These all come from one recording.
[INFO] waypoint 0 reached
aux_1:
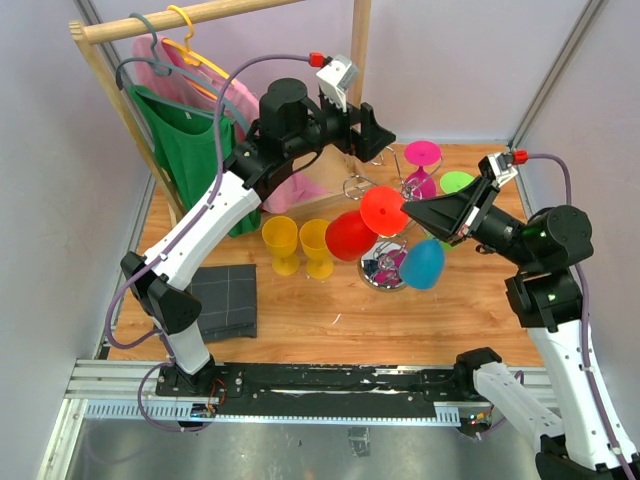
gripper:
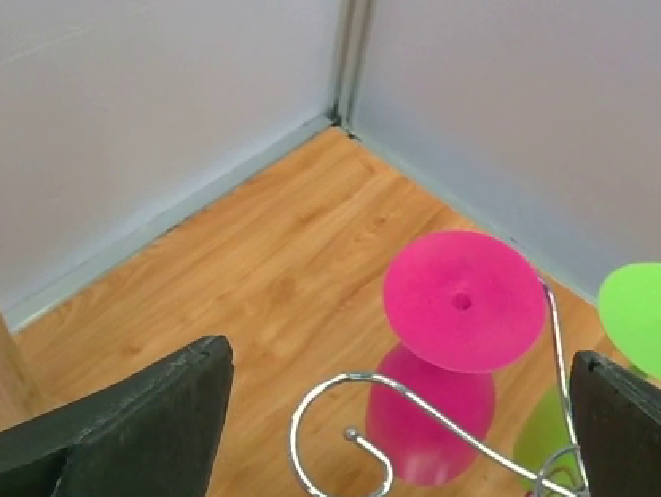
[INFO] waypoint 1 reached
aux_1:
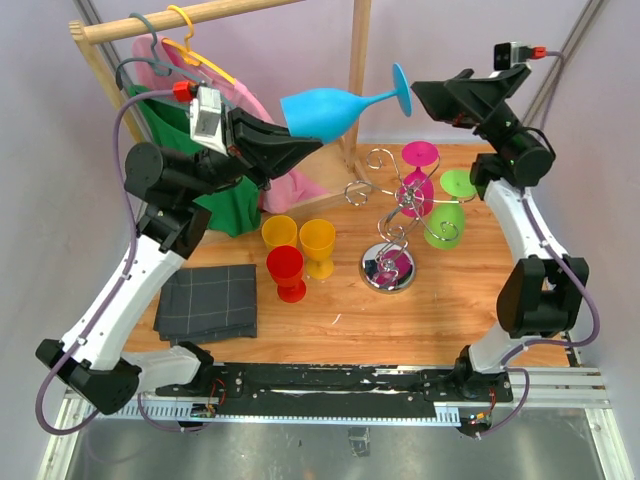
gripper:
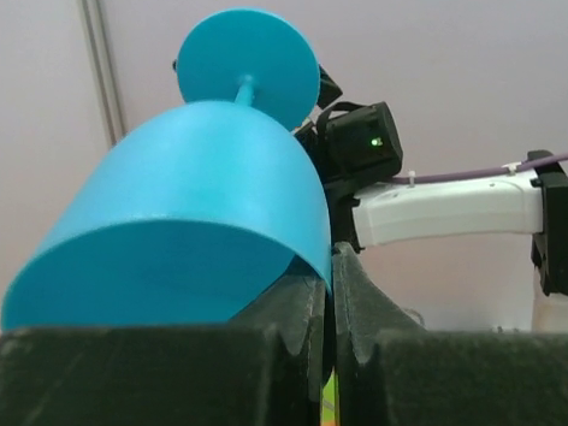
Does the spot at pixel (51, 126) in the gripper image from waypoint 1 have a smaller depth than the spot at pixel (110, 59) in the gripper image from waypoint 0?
No
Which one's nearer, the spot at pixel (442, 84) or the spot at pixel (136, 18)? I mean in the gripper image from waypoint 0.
spot at pixel (136, 18)
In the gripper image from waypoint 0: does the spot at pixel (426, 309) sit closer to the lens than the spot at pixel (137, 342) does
Yes
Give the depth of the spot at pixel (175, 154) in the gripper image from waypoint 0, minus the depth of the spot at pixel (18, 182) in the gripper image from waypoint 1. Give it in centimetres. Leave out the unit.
-16.6
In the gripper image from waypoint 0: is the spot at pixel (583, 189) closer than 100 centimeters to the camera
Yes
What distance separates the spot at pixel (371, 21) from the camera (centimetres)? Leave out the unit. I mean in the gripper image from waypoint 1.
69.4
